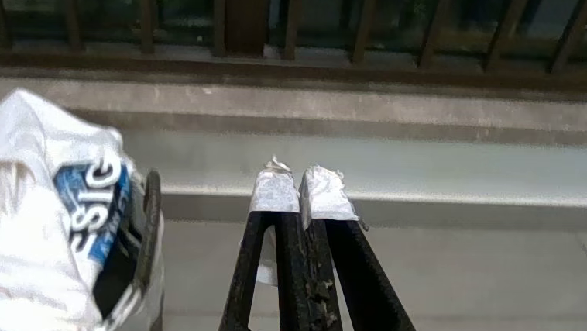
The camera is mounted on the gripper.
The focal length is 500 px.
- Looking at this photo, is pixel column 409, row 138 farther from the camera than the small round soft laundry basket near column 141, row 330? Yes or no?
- yes
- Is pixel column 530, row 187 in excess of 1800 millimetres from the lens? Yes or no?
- no
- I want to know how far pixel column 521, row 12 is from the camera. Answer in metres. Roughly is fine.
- 0.89 metres
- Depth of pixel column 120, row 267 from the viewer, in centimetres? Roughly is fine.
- 51 centimetres
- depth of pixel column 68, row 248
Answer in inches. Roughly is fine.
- 19 inches
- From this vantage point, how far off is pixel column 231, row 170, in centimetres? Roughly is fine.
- 95 centimetres
